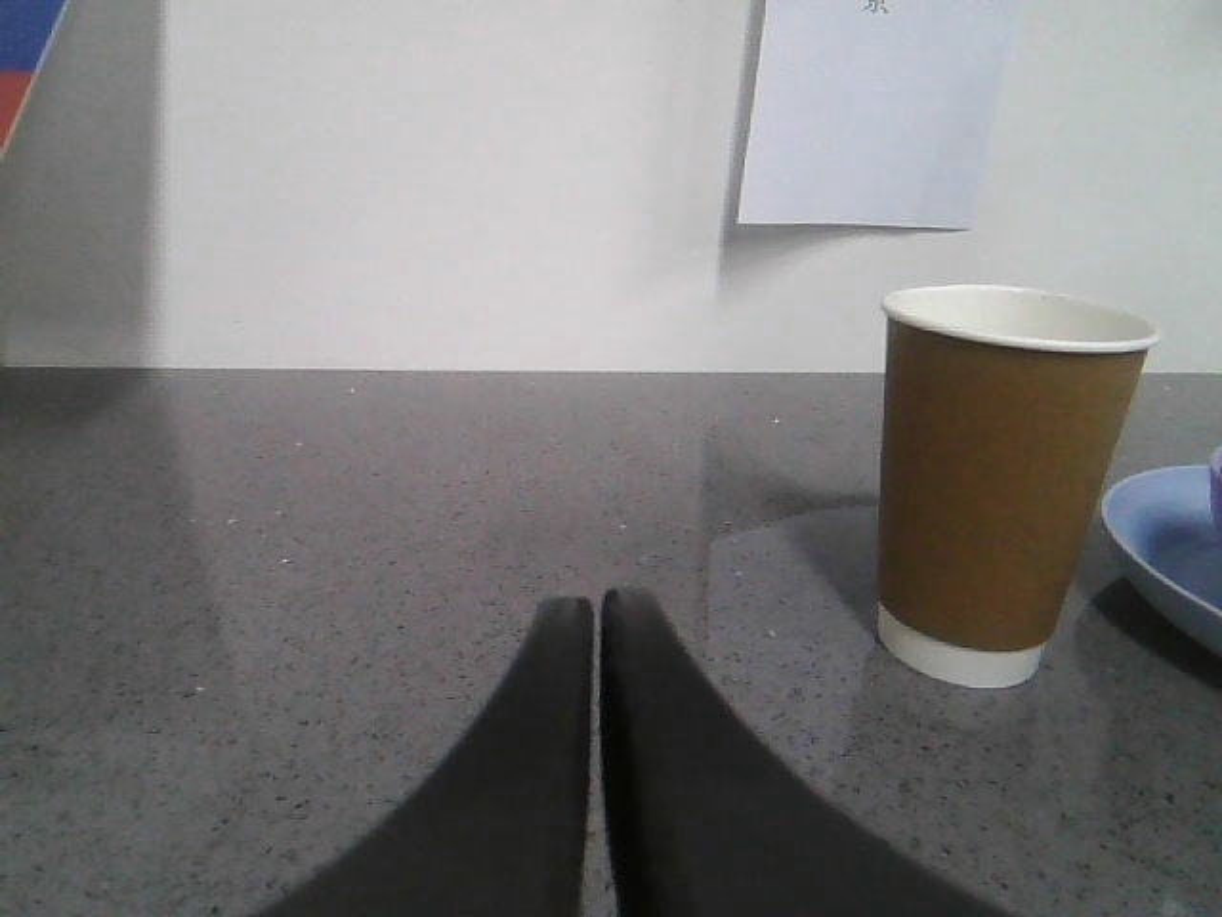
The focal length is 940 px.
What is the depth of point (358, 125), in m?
0.639
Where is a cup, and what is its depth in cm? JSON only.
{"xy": [1012, 381], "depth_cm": 29.1}
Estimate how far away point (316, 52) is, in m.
0.620
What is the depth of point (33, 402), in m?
0.585
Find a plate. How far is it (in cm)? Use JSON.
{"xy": [1165, 535], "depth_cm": 43.9}
